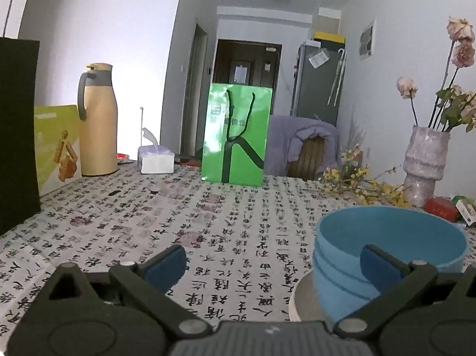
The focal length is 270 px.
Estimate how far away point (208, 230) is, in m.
0.495
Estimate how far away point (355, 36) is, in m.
2.825
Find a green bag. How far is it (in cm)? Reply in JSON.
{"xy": [239, 110], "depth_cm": 75.1}
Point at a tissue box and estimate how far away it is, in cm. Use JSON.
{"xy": [155, 159], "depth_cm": 77.4}
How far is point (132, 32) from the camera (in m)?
2.611
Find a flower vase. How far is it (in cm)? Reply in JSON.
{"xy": [426, 154], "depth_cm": 75.0}
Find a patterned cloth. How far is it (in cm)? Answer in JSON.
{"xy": [247, 240], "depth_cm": 47.7}
